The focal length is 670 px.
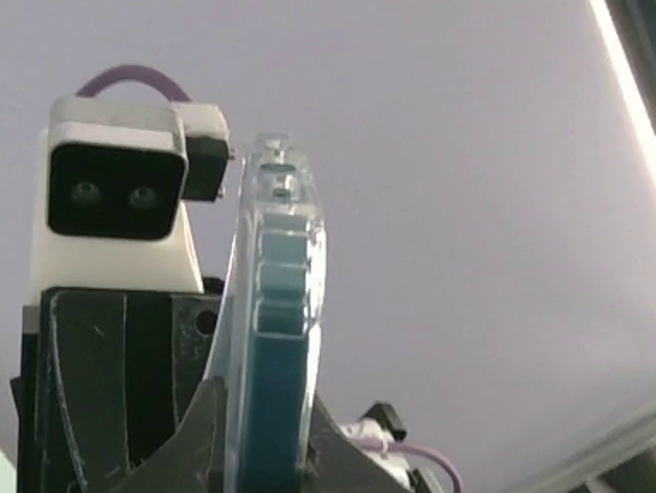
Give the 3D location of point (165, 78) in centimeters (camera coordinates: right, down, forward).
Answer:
(-19.7, -20.3, 81.9)

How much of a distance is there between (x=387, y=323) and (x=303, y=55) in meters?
0.365

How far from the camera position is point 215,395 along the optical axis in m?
0.122

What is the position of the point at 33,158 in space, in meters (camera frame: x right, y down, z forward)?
(-0.359, -0.107, 0.801)

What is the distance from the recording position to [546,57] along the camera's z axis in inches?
35.91

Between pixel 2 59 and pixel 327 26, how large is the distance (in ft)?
1.279

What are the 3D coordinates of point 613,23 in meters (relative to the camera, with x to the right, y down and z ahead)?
(1.119, -0.871, 2.817)

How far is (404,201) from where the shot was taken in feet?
2.958

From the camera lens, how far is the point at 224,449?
0.322 feet

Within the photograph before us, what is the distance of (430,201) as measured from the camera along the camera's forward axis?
908 millimetres

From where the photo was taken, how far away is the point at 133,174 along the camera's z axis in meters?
0.210

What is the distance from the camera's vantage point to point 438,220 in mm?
914

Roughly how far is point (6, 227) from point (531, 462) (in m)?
0.805

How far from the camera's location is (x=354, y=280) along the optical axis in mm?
904

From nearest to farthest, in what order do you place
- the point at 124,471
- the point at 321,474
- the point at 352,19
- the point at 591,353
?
the point at 321,474
the point at 124,471
the point at 352,19
the point at 591,353

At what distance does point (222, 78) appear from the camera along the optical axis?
833 millimetres

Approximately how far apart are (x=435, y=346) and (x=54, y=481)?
2.583ft

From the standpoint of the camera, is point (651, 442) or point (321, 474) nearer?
point (321, 474)

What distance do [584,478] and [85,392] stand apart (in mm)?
960

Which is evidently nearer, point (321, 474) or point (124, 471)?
point (321, 474)

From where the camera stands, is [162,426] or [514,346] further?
[514,346]

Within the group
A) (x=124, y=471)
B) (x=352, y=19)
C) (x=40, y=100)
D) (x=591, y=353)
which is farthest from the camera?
(x=591, y=353)

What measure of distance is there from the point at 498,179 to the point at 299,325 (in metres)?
0.874
